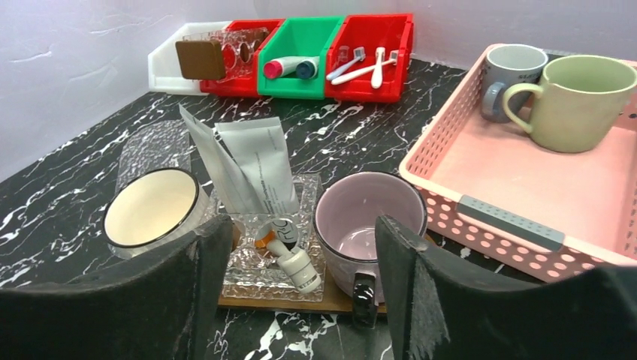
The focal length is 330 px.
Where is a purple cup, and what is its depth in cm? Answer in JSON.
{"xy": [368, 195], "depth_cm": 29.6}
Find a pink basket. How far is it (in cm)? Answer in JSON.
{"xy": [536, 205], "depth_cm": 36.0}
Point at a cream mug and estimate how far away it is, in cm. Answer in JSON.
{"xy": [587, 84], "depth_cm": 38.9}
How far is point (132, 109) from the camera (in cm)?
65.5
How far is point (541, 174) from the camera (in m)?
0.39
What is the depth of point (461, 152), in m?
0.43
